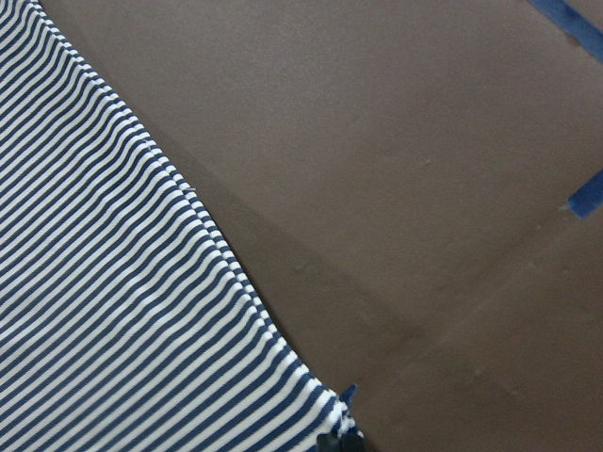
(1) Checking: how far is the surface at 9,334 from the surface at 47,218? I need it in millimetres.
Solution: 60 millimetres
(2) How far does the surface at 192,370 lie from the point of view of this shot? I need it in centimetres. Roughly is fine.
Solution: 19 centimetres
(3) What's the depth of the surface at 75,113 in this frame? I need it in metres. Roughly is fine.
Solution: 0.23 metres
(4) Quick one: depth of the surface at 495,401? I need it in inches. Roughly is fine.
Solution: 7 inches
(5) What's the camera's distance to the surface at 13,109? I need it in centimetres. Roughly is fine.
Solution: 24 centimetres
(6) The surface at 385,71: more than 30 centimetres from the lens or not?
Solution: no
